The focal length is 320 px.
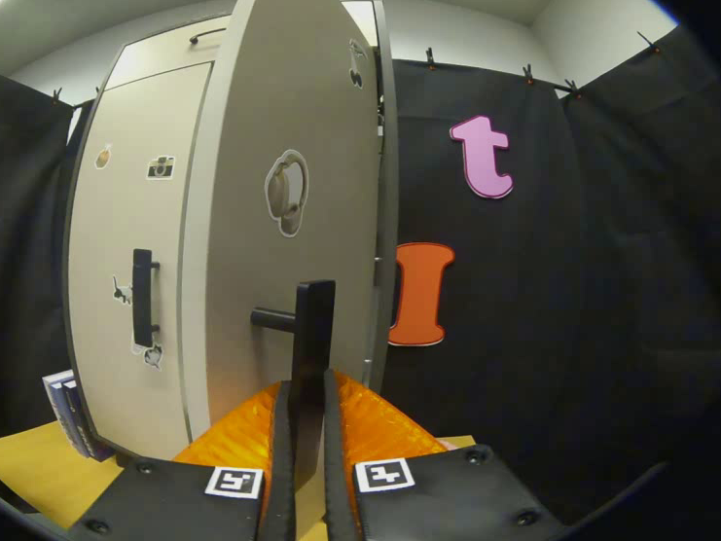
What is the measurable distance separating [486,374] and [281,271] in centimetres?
85.0

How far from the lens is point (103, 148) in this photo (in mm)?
348

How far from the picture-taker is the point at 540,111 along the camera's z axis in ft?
2.543

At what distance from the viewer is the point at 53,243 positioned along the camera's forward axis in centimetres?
75.0

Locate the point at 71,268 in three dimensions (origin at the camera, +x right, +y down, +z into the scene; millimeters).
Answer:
(-480, 8, 356)

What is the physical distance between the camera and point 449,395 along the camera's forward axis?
82.6 cm

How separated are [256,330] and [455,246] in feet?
2.481

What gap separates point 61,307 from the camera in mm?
767

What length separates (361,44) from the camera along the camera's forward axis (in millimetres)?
294

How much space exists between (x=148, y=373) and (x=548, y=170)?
1.107 m

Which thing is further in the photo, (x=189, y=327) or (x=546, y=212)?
(x=546, y=212)

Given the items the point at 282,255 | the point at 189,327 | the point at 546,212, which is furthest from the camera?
the point at 546,212

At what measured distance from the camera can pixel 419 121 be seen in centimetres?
81.7

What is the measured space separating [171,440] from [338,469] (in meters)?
0.513

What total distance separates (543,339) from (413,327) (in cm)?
40.6

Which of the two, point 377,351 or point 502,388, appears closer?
point 377,351

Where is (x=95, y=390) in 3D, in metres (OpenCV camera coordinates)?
(-0.463, 0.272, 0.375)

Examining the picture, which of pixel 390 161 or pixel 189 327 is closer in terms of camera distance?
pixel 189 327

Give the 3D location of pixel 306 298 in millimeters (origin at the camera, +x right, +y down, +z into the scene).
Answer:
(-19, 12, 111)

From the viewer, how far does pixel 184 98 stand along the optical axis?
13.70 inches

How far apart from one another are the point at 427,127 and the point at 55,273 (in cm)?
144.9

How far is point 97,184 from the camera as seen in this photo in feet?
1.150

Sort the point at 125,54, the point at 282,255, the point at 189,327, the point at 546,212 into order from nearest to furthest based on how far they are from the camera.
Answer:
the point at 189,327
the point at 282,255
the point at 125,54
the point at 546,212
